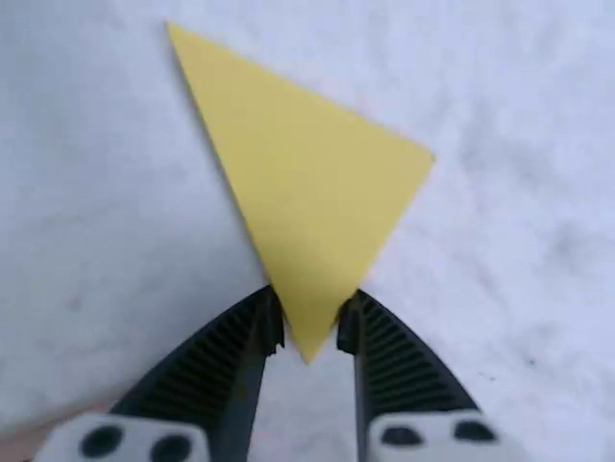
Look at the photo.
Input: If I drew a straight line from the yellow triangle located at (303, 188) to the point at (579, 118), how long would it be, in meters? Round it. Number only.
Output: 0.06
Input: What's the as-the-crow-flies distance from the point at (564, 397) to the point at (308, 89), in meters? Round it. Number only.
Output: 0.11
Input: depth from camera for the yellow triangle located at (303, 188)
Measure in meters. Round it. Number only.
Output: 0.11
Input: How much is the distance from the point at (86, 29) to the point at (206, 122), in meters? Round it. Number only.
Output: 0.04
Input: How far off is the point at (75, 126) from the point at (567, 445), in meters? Round it. Number only.
Output: 0.17
